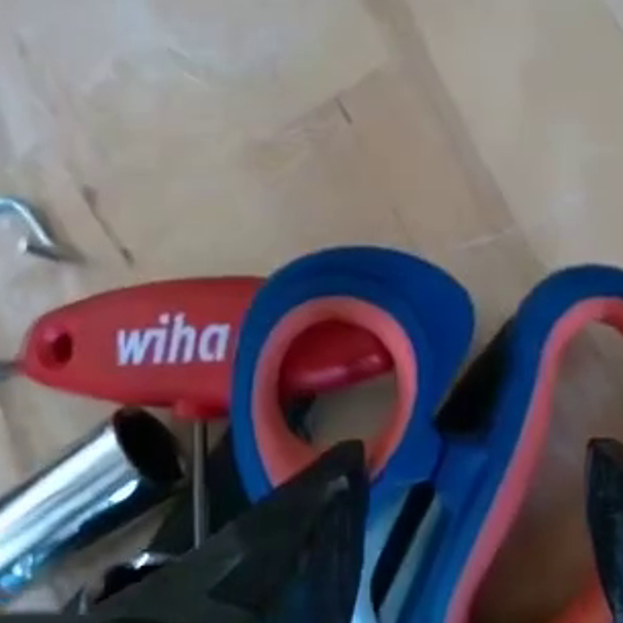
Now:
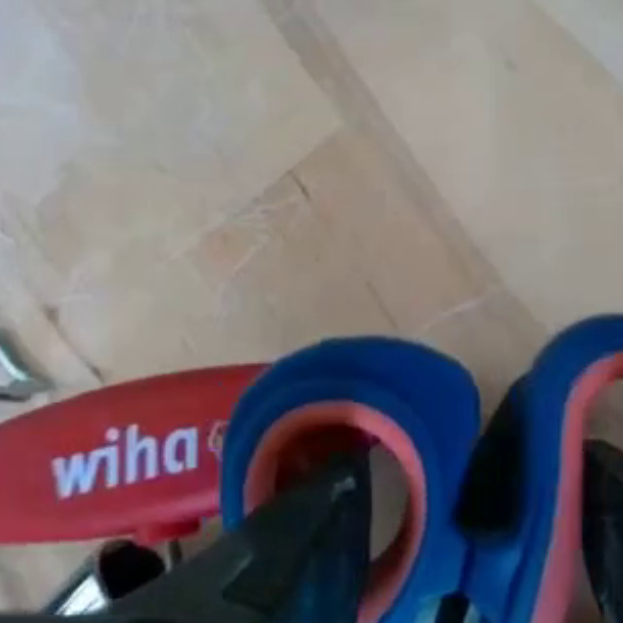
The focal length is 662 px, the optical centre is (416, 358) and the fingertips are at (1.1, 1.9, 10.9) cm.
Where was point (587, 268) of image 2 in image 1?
[590, 222]
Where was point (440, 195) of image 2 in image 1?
[470, 138]
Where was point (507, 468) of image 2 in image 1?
[488, 383]
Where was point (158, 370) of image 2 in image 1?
[197, 267]
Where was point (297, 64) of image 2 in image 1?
[358, 1]
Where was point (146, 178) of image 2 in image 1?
[197, 84]
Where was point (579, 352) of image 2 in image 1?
[567, 292]
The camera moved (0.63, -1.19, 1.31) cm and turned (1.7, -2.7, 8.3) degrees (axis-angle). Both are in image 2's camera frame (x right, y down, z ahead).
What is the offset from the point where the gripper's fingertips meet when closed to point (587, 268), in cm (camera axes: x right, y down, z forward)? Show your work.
In image 1: (590, 222)
Lens distortion: small
Without the rotation = (590, 222) rotated by (-1.7, 2.7, -8.3) degrees = (602, 215)
Disparity in y = 215 − 268 = -53 px
Pixels from centre = 215 − 358 = -143 px
Depth = (focal length × move down − pixels from centre × move ahead) ÷ disparity = (662 × (-1.19) − (-143) × 1.31) ÷ (-53) = (-787.78 − (-187.33)) ÷ (-53) = -600.45 ÷ (-53) = 11.3 cm
Right of the camera = (x − centre x) × depth ÷ focal length = (587 − 416) × 11.3 ÷ 662 = 2.9 cm
Down from the camera = (y − centre y) × depth ÷ focal length = (268 − 358) × 11.3 ÷ 662 = -1.5 cm
From the fingertips = (right, down, depth) − fingertips = (2.9, -1.5, 11.3) − (1.1, 1.9, 10.9) = (1.8, -3.4, 0.4) cm
Between the fingers? no
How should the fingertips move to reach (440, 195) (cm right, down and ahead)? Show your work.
In image 1: (470, 138)
Lens distortion: small
Without the rotation = (470, 138) rotated by (-1.7, 2.7, -8.3) degrees = (470, 151)
Disparity in y = 151 − 195 = -44 px
Pixels from centre = 151 − 358 = -207 px
Depth = (focal length × move down − pixels from centre × move ahead) ÷ disparity = (662 × (-1.19) − (-207) × 1.31) ÷ (-44) = (-787.78 − (-271.17)) ÷ (-44) = -516.61 ÷ (-44) = 11.7 cm
Right of the camera = (x − centre x) × depth ÷ focal length = (440 − 416) × 11.7 ÷ 662 = 0.4 cm
Down from the camera = (y − centre y) × depth ÷ focal length = (195 − 358) × 11.7 ÷ 662 = -2.9 cm
From the fingertips = (right, down, depth) − fingertips = (0.4, -2.9, 11.7) − (1.1, 1.9, 10.9) = (-0.7, -4.8, 0.8) cm
Between the fingers? no
